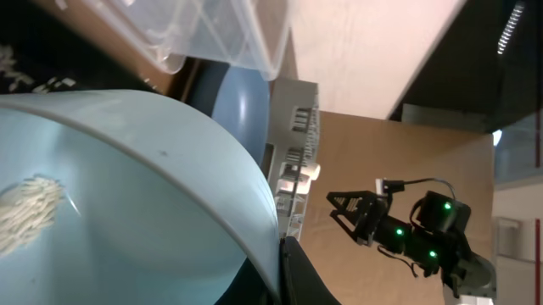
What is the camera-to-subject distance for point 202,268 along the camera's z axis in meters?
0.14

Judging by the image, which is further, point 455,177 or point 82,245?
point 455,177

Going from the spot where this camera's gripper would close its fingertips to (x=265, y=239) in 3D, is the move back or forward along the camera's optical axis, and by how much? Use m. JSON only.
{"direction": "back", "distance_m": 0.022}

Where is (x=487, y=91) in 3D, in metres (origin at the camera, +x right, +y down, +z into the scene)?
(0.682, -0.198, 0.870)

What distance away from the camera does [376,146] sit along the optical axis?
1.10 metres

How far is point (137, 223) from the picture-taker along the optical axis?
134 millimetres

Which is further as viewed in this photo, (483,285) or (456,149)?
(456,149)

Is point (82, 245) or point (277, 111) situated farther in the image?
point (277, 111)

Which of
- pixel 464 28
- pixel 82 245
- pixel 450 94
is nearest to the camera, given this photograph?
pixel 82 245

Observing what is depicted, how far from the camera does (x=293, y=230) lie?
38.73 inches

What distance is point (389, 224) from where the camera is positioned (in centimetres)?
49.5

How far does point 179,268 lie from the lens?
0.14 m

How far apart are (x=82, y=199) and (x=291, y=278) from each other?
0.11 m

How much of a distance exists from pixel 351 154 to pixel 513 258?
2820 mm

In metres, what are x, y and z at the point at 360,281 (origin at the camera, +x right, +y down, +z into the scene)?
(0.320, 0.477, 1.013)

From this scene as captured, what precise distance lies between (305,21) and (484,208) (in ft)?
3.02

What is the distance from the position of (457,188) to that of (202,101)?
1085 mm

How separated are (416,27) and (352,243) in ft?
2.49

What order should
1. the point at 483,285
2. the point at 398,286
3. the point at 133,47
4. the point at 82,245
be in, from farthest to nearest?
the point at 398,286 > the point at 483,285 > the point at 133,47 > the point at 82,245

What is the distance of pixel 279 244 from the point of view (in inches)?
3.30

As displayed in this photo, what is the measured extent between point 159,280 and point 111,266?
23 millimetres

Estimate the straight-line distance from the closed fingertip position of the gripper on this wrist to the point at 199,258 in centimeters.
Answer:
5.9

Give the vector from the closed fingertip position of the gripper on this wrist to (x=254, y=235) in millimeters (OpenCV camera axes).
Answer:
(-4, -13, -26)

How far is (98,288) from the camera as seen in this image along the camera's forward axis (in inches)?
4.81

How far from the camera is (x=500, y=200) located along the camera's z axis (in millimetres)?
2608

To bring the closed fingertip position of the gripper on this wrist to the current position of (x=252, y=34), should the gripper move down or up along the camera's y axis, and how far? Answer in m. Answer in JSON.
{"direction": "up", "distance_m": 0.106}

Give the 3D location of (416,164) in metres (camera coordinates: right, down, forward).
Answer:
(0.552, 0.046, 1.063)
